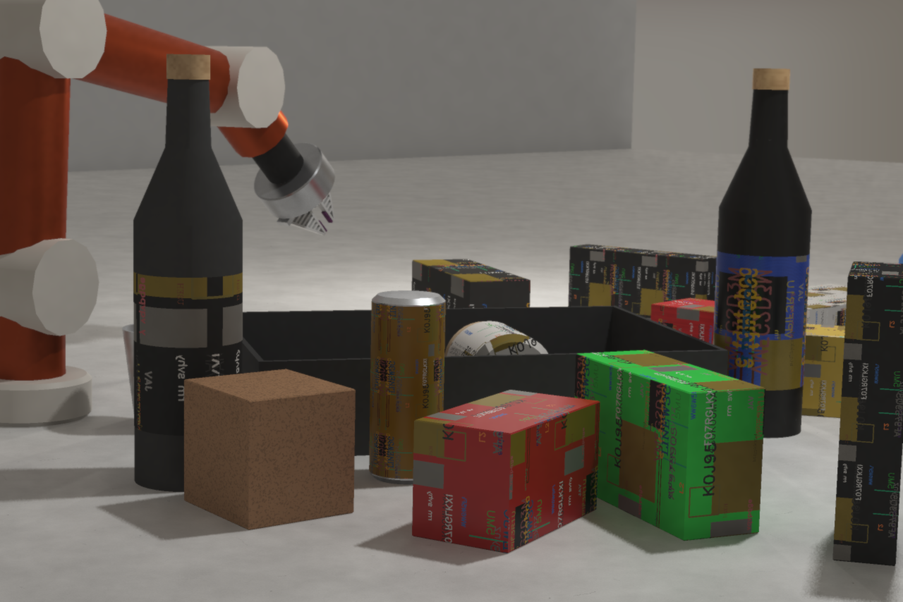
how wide the box at column 269, row 447 is?
A. 19.4 centimetres B. 11.7 centimetres
=> B
open gripper how much for the can at column 403, row 376?
A. 2.1 centimetres B. 3.3 centimetres C. 5.2 centimetres
=> C
How long do you think the can at column 403, row 376 is?
A. 13.8 centimetres B. 8.5 centimetres C. 36.0 centimetres D. 22.3 centimetres
=> A
depth from camera for the box at column 269, row 447
A. 107.4 centimetres B. 511.7 centimetres C. 304.1 centimetres D. 180.7 centimetres
=> A
